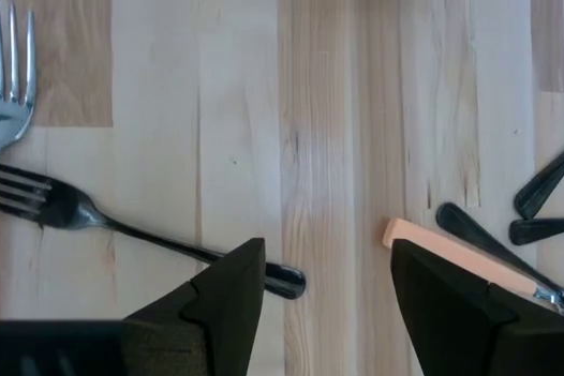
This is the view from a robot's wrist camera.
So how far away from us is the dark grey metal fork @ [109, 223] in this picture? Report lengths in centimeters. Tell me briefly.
Somewhere near 17.6 centimetres.
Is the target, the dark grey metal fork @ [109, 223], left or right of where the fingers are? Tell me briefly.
Should be left.
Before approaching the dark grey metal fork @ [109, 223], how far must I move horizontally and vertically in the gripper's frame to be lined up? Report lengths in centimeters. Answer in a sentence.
Go 10.6 centimetres left and 2.0 centimetres down.
